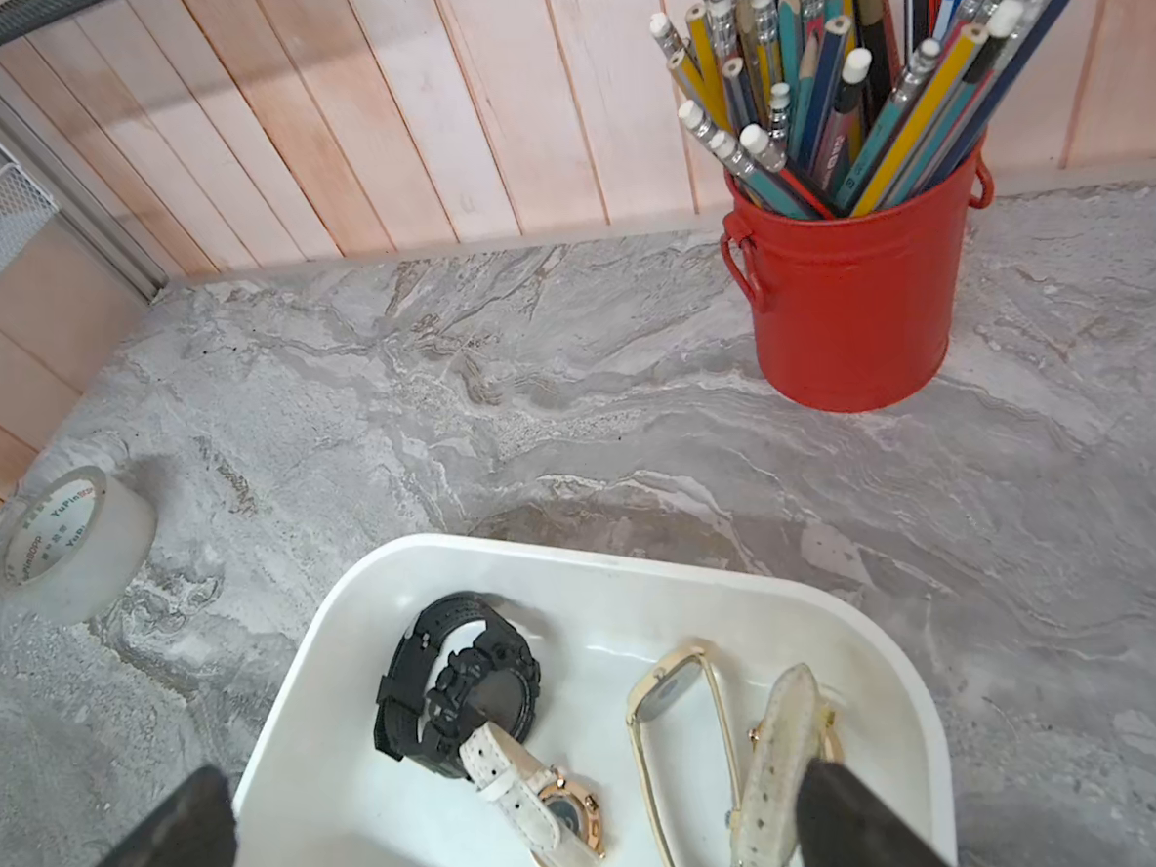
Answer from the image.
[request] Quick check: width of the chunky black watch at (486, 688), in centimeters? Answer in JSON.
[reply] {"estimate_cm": 7.5}
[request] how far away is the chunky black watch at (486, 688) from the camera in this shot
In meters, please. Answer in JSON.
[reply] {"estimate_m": 0.278}
